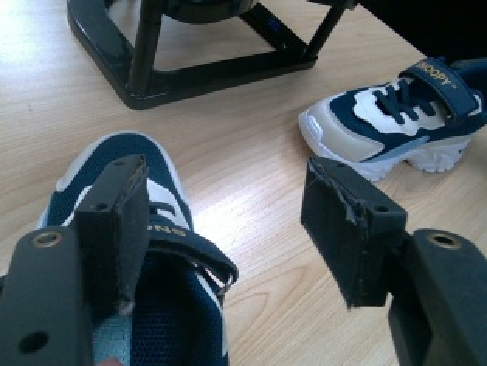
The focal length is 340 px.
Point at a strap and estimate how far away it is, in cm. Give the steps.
Pixel: (430, 70)
Edge pixels: (417, 62), (468, 116)
Size in pixels = √((468 − 417)² + (116 − 62)²) = 74 px
Actual size ≈ 7.0 cm
Distance = focal length × actual size / size in pixels = 340 × 7.0 / 74 = 32.2 cm
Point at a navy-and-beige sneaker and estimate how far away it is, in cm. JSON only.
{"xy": [411, 120], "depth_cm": 29.6}
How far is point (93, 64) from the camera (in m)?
0.305
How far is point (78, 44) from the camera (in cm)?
31.5
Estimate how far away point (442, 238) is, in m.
0.070
